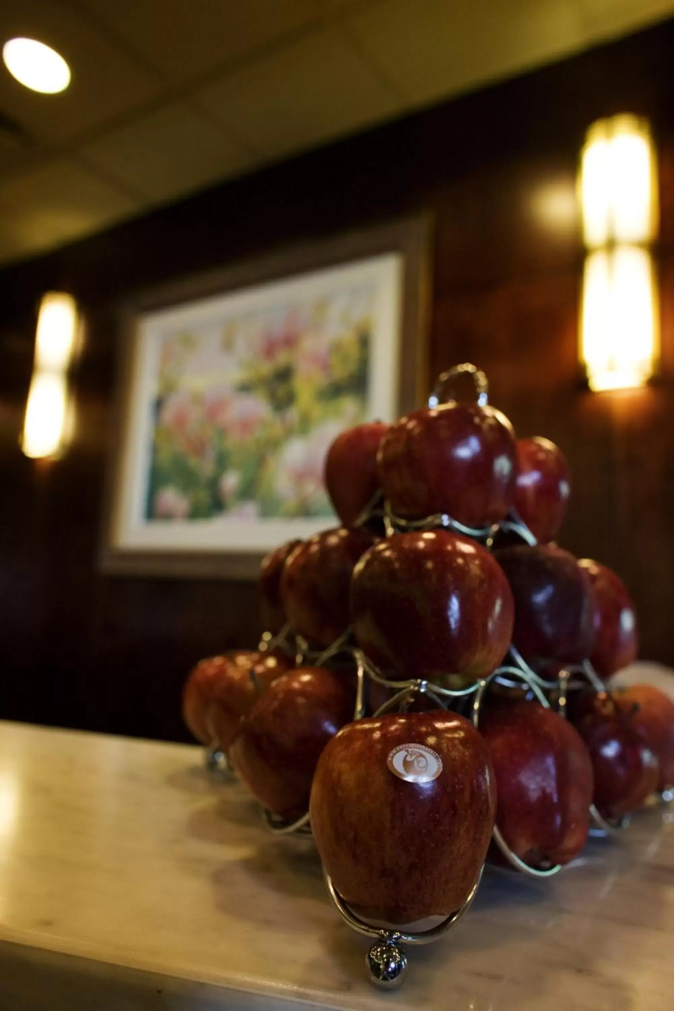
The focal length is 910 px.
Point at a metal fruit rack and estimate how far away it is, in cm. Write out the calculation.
Location: (438, 697)
Edge pixels: (393, 985), (464, 368)
Span in the image = √((464 − 393)² + (985 − 368)²) = 621 px
True span ≈ 33.7 cm
Distance from the camera = focal length × true span / span in the image = 910 × 33.7 / 621 = 49.4 cm
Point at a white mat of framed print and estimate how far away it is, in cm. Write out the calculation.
Location: (251, 409)
Edge pixels: (123, 552), (393, 252)
Span in the image = √((393 − 123)² + (552 − 252)²) = 404 px
True span ≈ 83.7 cm
Distance from the camera = focal length × true span / span in the image = 910 × 83.7 / 404 = 188.5 cm
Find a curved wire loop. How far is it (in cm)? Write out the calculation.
Location: (392, 931)
Edge pixels: (337, 911), (457, 921)
Span in the image = √((457 − 337)² + (921 − 911)²) = 120 px
True span ≈ 4.9 cm
Distance from the camera = focal length × true span / span in the image = 910 × 4.9 / 120 = 37.2 cm
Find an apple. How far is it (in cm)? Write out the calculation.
Location: (404, 813)
Edge pixels: (392, 922), (416, 714)
Span in the image = √((416 − 392)² + (922 − 714)²) = 209 px
True span ≈ 8.7 cm
Distance from the camera = focal length × true span / span in the image = 910 × 8.7 / 209 = 37.9 cm
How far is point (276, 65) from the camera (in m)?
1.58
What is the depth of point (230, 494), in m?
1.88
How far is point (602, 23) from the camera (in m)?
1.44
